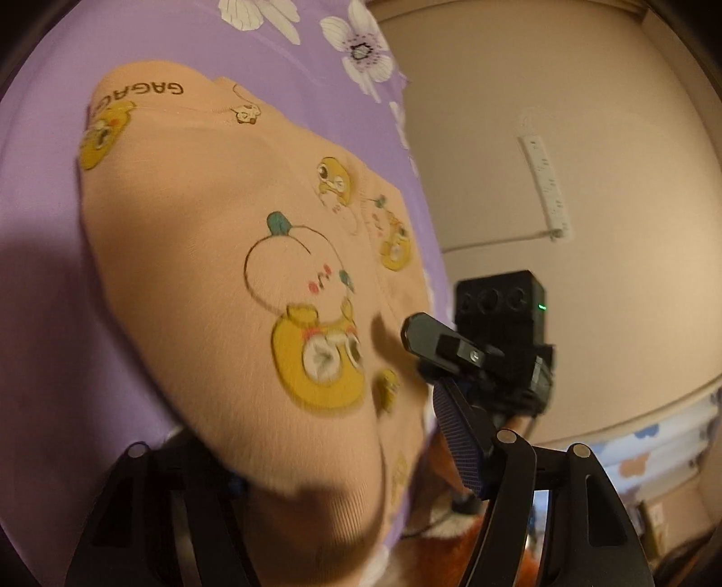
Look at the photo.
- Find the distance between the spot at pixel x=202, y=453 and the camera.
- approx. 62 mm
- need distance the spot at pixel x=437, y=288 to the spot at pixel x=436, y=256
- approx. 79 mm
- How much more distant than the spot at pixel x=329, y=114 is the power strip at x=547, y=179?
- approx. 528 mm
